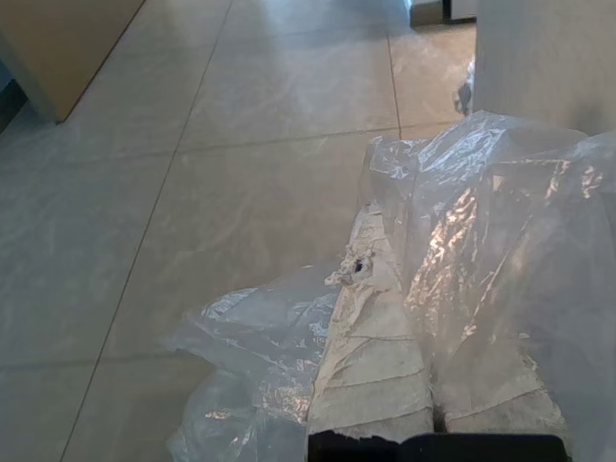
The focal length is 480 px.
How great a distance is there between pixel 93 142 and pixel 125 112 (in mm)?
147

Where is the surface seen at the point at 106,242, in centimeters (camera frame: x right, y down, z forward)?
(-45.5, 2.6, 115.5)

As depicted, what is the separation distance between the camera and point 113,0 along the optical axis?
75.47 inches

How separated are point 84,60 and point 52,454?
1.311m

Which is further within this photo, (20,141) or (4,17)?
(20,141)

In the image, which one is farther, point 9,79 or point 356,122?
point 9,79

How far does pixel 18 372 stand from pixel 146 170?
0.572m

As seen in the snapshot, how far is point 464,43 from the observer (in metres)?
1.473

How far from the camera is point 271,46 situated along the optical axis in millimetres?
1685

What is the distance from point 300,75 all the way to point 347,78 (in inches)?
6.01

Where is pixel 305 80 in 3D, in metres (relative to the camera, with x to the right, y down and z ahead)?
(-0.004, -0.461, 1.483)

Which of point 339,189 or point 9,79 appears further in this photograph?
point 9,79

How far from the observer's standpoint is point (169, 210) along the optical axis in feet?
3.897

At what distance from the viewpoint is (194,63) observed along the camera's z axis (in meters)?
1.690

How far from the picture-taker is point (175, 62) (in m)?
1.724

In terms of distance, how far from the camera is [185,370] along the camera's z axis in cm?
87.9

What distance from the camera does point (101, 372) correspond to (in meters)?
0.914

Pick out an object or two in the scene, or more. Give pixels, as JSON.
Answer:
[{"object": "clear trash bag", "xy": [485, 263]}]
